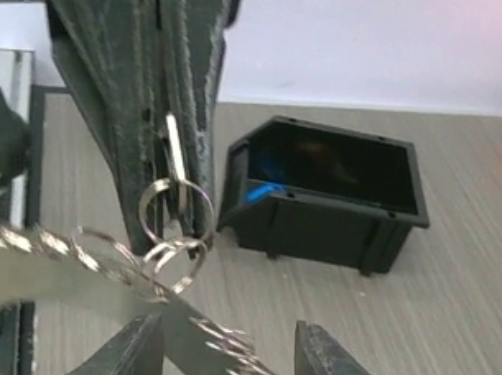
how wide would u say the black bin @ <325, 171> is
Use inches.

5.2

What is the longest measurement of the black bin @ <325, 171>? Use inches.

7.3

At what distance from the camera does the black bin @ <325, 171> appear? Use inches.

25.8

